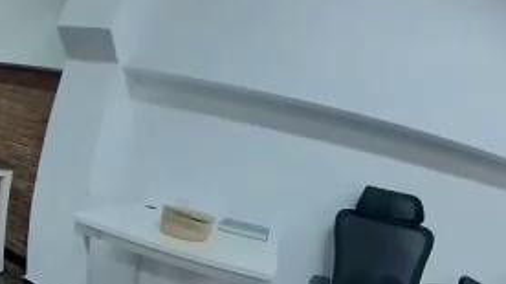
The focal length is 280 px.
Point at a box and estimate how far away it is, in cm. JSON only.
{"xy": [184, 222], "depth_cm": 100.4}
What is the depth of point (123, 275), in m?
1.450
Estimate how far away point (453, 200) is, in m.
1.430
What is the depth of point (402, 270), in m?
1.252
